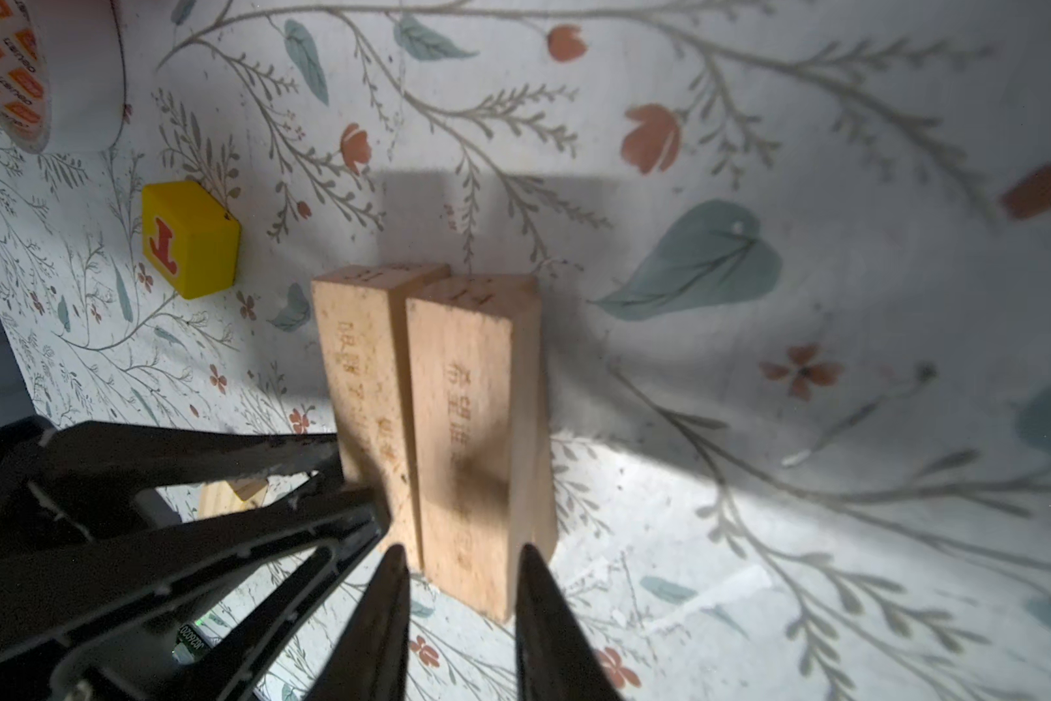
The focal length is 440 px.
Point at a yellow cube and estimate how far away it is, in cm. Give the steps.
Position in the image: (192, 234)
Opposite edges: (143, 240), (239, 239)
Size in the image = sqrt((239 - 143)^2 + (240 - 239)^2) = 96 px
Actual size ≈ 3.5 cm
Distance = focal length * actual size / size in the image = 440 * 3.5 / 96 = 16.0 cm
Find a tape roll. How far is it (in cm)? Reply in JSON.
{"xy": [35, 19], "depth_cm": 14.8}
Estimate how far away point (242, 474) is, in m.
0.122
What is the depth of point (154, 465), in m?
0.114
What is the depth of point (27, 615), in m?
0.079
